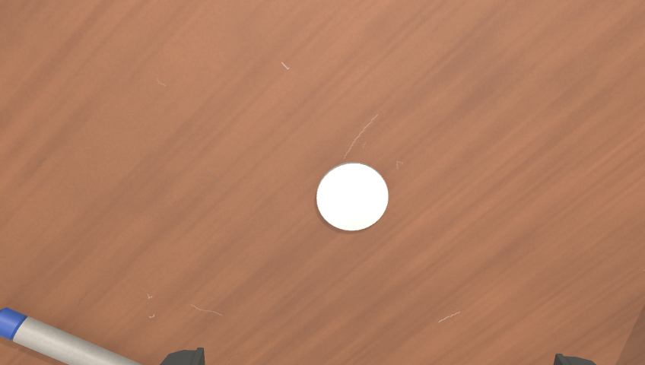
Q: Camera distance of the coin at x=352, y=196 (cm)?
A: 15.8 cm
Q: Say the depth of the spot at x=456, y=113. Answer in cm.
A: 15.1 cm
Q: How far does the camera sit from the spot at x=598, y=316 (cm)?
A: 17.6 cm
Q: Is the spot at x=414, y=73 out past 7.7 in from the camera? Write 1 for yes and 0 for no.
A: 0
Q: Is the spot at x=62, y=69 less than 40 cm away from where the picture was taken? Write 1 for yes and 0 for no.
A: 1
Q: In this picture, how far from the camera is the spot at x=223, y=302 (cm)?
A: 17.3 cm
